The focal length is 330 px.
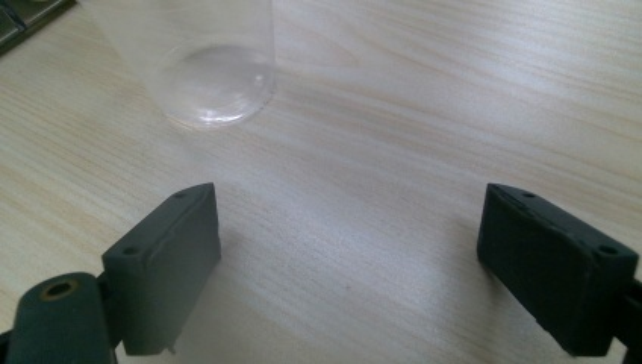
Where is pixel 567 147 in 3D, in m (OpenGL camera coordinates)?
(0.092, 0.013, -0.122)

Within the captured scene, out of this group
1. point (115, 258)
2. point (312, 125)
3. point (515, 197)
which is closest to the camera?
point (115, 258)

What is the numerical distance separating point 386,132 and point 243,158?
0.055 metres

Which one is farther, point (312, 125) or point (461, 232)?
point (312, 125)

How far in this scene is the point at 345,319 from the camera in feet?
0.310

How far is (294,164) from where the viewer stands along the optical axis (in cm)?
11.9

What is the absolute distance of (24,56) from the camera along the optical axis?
0.478 ft

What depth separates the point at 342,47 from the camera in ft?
0.486

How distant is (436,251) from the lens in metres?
0.104

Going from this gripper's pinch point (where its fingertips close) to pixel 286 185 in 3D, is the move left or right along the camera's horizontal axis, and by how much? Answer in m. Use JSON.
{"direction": "left", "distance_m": 0.020}

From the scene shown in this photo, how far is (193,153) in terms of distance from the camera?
0.397ft

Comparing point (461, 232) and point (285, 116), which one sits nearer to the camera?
point (461, 232)

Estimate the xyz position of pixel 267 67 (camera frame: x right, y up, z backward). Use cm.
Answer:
(-2.0, 4.3, -12.5)

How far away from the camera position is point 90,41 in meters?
0.150

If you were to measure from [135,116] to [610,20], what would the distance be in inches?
8.65

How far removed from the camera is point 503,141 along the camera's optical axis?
0.405ft

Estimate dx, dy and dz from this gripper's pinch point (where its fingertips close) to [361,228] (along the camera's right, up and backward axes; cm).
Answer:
(0.4, -0.9, 0.5)

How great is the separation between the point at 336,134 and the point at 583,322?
0.089 meters

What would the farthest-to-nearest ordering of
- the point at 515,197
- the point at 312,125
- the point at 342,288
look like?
the point at 312,125, the point at 342,288, the point at 515,197

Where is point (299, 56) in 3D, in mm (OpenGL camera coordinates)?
(-9, 55, -145)

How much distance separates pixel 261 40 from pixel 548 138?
0.113m

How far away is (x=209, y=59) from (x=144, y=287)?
0.246ft

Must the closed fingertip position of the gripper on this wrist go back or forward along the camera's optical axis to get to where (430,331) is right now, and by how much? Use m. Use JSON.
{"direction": "back", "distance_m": 0.020}

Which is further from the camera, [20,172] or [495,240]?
[20,172]

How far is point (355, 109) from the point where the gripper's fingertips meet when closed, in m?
0.040

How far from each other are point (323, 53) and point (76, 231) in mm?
116

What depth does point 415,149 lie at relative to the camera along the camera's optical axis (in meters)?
0.122
